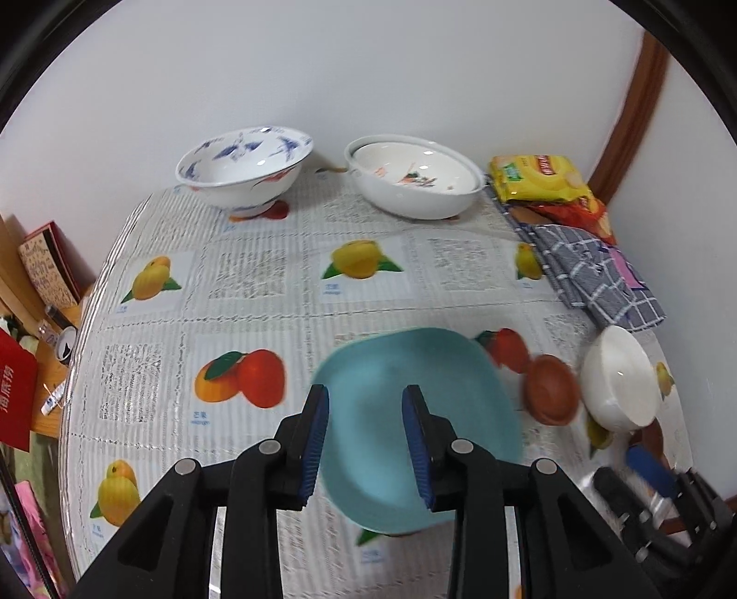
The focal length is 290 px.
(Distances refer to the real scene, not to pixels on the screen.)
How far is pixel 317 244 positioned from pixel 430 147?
10.52 inches

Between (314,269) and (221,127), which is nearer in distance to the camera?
(314,269)

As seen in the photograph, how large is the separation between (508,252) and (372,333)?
238 mm

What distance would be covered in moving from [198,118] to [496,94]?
495mm

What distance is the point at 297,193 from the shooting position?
0.39 meters

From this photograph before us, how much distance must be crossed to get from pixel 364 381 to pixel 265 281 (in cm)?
14.7

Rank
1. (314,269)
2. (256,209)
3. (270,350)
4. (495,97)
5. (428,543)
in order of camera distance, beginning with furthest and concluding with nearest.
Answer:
(495,97), (256,209), (314,269), (270,350), (428,543)

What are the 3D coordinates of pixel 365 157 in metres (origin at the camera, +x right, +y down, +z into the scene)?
(-0.004, -0.215, 0.392)

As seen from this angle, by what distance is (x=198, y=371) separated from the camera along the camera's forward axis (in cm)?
21.3

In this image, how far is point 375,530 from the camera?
0.412ft

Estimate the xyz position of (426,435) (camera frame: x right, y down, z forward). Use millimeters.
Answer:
(18, 43, 81)

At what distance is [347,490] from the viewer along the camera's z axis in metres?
0.16

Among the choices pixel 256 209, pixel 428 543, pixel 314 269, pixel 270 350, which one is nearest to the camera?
pixel 428 543

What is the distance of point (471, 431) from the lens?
0.19 meters

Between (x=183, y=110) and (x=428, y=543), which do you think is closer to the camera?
(x=428, y=543)

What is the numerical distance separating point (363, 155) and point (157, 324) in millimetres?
351

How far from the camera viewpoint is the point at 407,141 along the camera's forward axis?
423 millimetres

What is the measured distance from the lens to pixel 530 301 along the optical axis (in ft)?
1.03

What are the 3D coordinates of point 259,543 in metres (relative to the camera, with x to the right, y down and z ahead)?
(-0.023, 0.051, 0.040)

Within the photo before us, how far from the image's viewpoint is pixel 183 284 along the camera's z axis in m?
0.27

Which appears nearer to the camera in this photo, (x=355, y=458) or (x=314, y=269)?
(x=355, y=458)

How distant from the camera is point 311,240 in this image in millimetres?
326

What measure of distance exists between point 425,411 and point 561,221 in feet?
1.67
